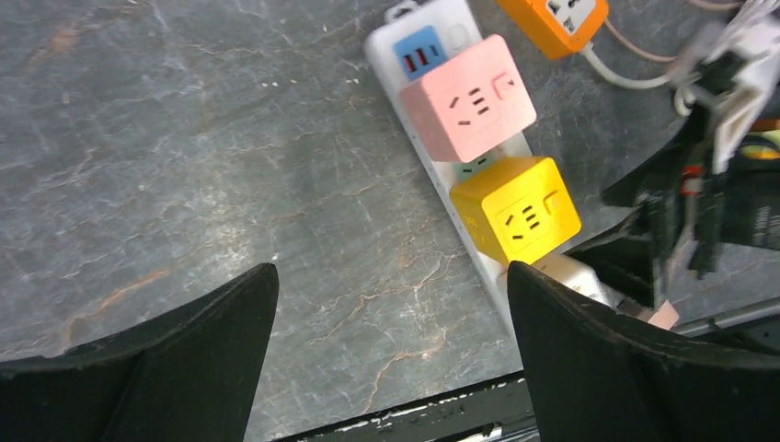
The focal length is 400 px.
From the wrist camera's view, if the gripper slides right, is it moving toward or away from the yellow cube adapter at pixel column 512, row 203?
=> toward
Seen from the camera, to align the gripper with the yellow cube adapter, should I move the yellow cube adapter left or right?
=> left
After turning the picture upside down, would the pink cube at pixel column 466, row 101 end up nearer the bottom edge than the yellow cube adapter?
=> yes
